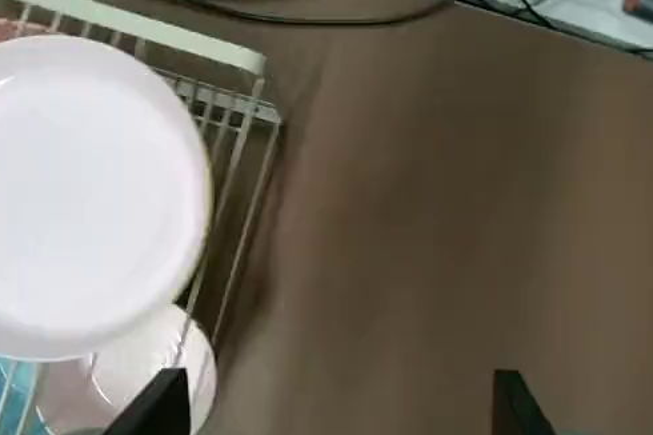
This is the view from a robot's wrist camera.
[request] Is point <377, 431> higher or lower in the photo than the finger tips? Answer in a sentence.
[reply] In the photo, point <377, 431> appears lower than the finger tips.
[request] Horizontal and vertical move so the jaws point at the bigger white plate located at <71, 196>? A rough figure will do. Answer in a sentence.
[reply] You'd go 7 inches to the left and 2 inches up.
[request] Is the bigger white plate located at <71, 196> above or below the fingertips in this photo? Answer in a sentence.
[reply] The bigger white plate located at <71, 196> appears above the fingertips in the photo.
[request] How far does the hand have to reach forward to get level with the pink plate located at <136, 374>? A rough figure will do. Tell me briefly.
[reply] The pink plate located at <136, 374>: 9 inches.
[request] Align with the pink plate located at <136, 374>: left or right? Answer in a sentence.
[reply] It's left for the pink plate located at <136, 374>.
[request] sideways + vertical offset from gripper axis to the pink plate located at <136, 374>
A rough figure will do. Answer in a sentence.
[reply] The alignment correction needed for the pink plate located at <136, 374> in gripper coordinates is 7 inches to the left and 4 inches down.
